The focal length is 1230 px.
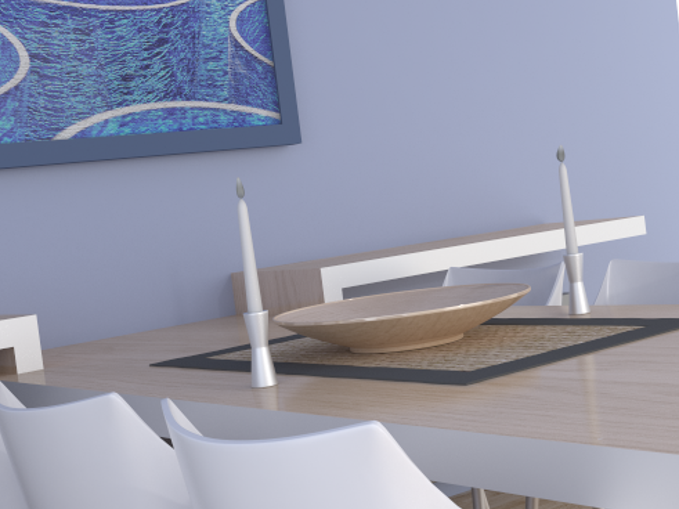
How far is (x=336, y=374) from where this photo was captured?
2.05m

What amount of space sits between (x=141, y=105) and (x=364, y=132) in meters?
0.80

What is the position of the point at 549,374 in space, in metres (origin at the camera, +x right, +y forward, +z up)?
(0.31, 1.77, -0.17)

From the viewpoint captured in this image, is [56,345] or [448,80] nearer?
[56,345]

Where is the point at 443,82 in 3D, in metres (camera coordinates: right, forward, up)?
(0.35, 4.09, 0.58)

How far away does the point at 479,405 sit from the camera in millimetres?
1595

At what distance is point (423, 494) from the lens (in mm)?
1202

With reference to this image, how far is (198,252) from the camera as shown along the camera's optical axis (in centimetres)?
354

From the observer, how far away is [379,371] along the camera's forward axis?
6.60ft

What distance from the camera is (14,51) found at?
3180 millimetres

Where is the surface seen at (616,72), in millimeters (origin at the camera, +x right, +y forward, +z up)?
(1051, 4588, 692)

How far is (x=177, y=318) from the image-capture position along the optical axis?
3.49m

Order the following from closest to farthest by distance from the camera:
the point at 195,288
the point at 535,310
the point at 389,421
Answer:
the point at 389,421 → the point at 535,310 → the point at 195,288

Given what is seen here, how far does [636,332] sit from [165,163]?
5.84ft

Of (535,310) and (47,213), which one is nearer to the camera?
(535,310)

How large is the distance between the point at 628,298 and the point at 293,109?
1.27m

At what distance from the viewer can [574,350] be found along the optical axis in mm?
1951

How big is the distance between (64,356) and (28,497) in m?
1.21

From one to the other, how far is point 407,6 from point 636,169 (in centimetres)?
121

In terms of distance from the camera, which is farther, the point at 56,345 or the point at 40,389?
the point at 56,345

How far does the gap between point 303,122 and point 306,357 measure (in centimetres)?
154

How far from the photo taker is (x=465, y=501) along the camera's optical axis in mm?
3947

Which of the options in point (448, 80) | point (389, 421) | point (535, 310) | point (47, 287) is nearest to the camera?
point (389, 421)
